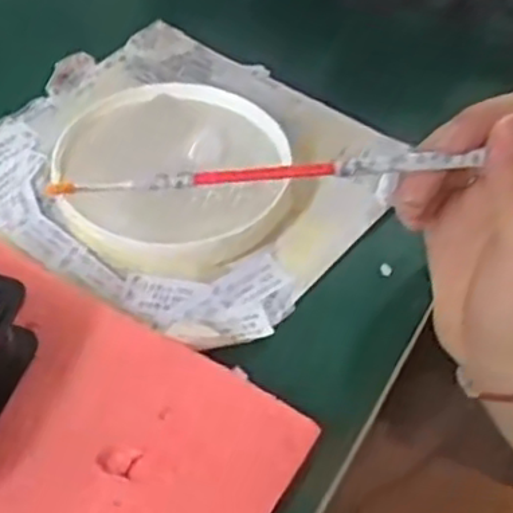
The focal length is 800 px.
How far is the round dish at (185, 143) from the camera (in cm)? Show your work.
Opposite edges: (48, 183), (290, 183)
Actual size ≈ 12.5 cm
Size in the image = 290 − 48 = 242 px
Depth = focal length × actual size / size in the image = 800 × 12.5 / 242 = 41.3 cm
